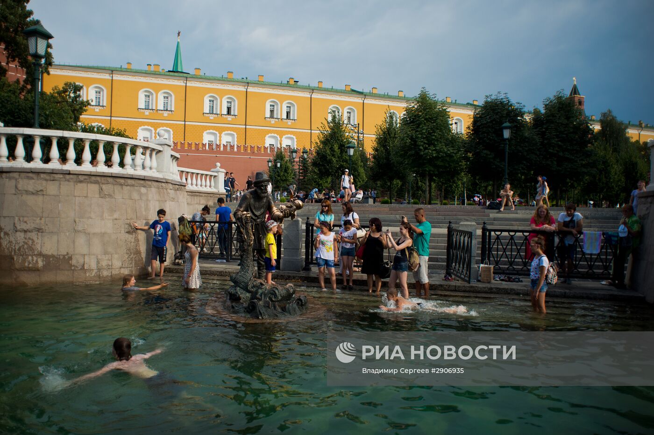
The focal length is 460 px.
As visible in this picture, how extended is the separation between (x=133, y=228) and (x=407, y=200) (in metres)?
38.3

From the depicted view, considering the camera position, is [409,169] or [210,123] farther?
[210,123]

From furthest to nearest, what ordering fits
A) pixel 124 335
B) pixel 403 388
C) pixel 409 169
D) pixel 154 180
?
pixel 409 169 > pixel 154 180 > pixel 124 335 > pixel 403 388

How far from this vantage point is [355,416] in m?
4.23

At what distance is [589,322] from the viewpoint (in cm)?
747

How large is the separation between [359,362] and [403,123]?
99.1 ft

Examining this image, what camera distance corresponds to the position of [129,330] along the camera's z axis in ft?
22.1

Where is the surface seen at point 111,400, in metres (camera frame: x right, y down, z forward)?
(-2.07, 1.75, 4.44)

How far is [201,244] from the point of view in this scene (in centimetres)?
1409

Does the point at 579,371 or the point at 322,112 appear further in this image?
the point at 322,112

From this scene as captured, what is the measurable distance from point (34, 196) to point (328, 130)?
4052 cm

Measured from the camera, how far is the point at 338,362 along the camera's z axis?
5488 mm

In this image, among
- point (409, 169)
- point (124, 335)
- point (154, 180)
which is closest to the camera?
point (124, 335)

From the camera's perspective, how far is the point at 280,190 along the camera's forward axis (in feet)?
148

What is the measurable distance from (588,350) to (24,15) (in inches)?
1289

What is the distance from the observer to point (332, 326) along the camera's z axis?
23.0 feet

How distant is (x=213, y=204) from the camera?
2191 cm

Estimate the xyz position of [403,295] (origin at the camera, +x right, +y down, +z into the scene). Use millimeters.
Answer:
(1443, 1469, 8688)

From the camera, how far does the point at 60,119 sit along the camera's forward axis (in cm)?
2327

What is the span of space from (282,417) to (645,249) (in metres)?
9.01

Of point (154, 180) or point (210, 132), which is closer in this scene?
point (154, 180)

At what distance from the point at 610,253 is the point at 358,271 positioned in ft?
21.9

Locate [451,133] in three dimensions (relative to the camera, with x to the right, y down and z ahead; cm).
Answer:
(907, -616, 3381)
